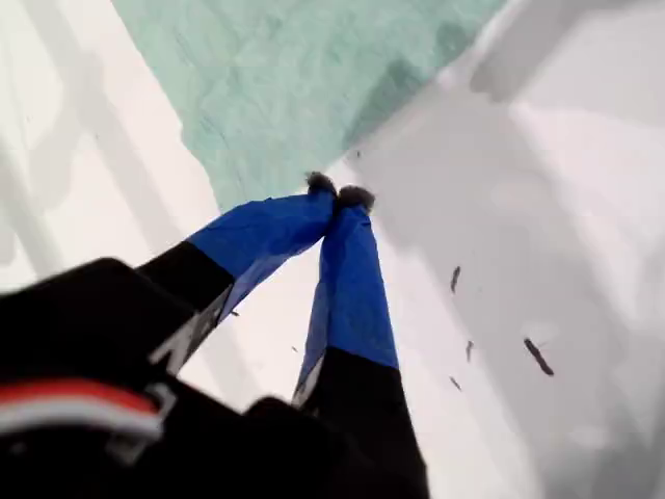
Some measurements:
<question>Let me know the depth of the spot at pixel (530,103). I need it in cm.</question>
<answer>18.4 cm</answer>
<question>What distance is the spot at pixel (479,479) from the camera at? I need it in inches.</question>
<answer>9.2 in</answer>
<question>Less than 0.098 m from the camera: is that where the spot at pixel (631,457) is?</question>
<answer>No</answer>
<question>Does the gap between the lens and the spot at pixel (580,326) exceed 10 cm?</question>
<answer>Yes</answer>
